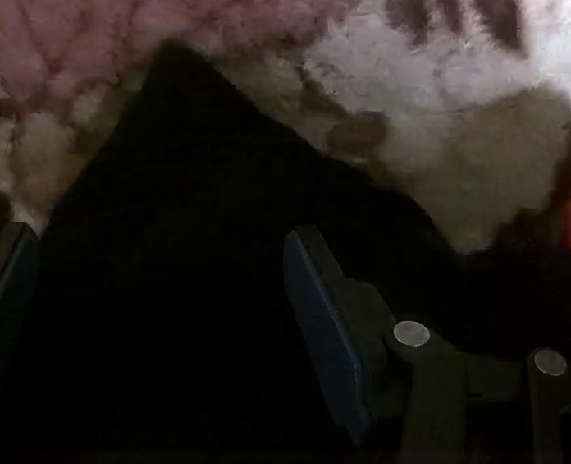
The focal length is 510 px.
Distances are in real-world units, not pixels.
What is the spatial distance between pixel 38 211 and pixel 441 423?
13.7 cm

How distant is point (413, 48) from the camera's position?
0.166 metres

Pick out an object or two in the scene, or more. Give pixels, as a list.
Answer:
- black pants (209, 153)

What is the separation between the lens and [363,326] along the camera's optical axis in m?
0.092

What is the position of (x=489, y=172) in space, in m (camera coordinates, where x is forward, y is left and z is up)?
(0.188, -0.081, 0.019)

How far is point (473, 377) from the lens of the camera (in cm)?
8.4

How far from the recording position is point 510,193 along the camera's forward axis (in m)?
0.193

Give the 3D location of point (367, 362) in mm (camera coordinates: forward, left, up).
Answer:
(84, -15, -22)

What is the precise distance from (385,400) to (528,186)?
0.150 metres

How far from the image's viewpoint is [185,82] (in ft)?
0.530

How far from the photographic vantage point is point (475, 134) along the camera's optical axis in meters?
0.182

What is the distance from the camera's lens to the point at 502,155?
18.7 cm

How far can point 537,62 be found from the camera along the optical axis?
178 millimetres
